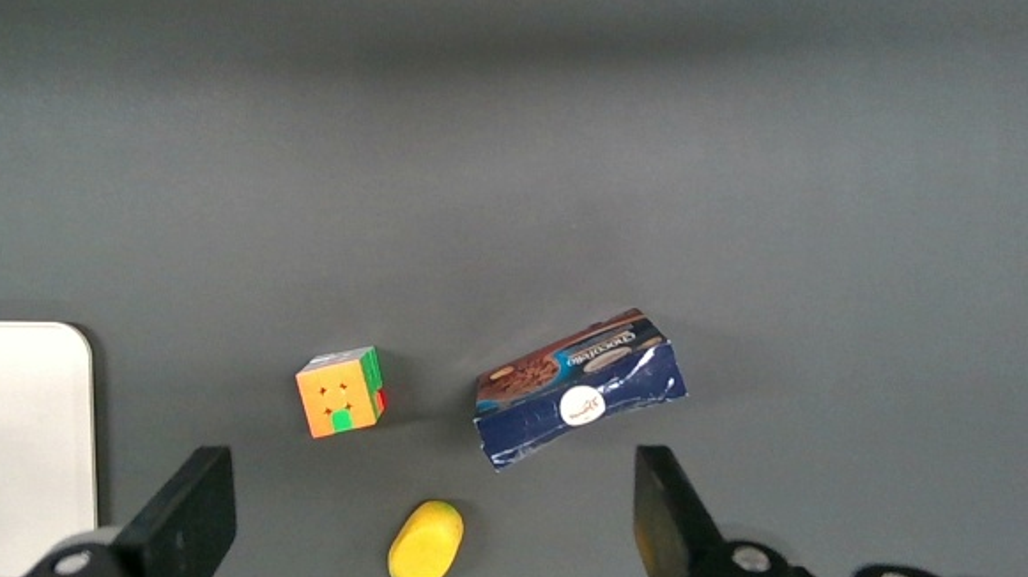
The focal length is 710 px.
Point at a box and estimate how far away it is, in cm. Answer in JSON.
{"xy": [616, 365], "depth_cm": 51.5}
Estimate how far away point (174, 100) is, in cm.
62.3
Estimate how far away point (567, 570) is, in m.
0.633
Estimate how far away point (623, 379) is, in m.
0.504
